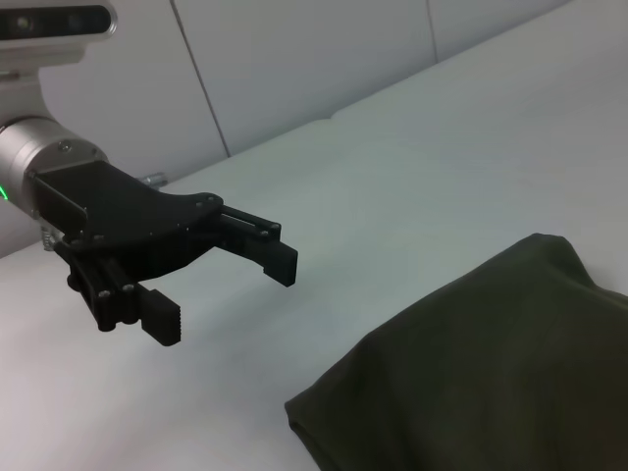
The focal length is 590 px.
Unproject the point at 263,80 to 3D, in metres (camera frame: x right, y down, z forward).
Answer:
(-0.085, -0.235, 0.896)

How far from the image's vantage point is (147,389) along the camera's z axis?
1.559 feet

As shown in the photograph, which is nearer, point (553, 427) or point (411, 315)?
point (553, 427)

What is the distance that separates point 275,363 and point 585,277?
238 millimetres

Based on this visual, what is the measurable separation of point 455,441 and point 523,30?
852mm

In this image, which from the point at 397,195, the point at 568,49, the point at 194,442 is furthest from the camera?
the point at 568,49

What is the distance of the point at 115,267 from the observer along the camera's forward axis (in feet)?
1.00

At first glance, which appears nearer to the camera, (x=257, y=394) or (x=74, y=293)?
(x=257, y=394)

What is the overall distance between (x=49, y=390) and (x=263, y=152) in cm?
46.6

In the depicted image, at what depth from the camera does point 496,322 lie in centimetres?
42.4

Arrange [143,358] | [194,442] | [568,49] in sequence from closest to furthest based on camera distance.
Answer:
[194,442] < [143,358] < [568,49]

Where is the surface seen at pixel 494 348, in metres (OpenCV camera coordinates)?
(0.117, 0.075, 0.402)

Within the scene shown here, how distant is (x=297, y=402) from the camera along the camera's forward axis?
1.350ft

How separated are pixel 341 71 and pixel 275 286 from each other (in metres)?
0.51

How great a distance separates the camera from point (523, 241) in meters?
0.49

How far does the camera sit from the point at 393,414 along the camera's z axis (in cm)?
37.9

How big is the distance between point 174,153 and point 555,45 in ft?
1.94

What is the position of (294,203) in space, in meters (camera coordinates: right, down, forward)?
(-0.029, -0.039, 0.693)

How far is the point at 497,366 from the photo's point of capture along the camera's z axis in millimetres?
388

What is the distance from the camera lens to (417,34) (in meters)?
0.98

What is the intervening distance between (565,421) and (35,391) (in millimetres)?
423

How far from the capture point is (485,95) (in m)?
0.81

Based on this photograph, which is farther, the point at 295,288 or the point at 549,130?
the point at 549,130
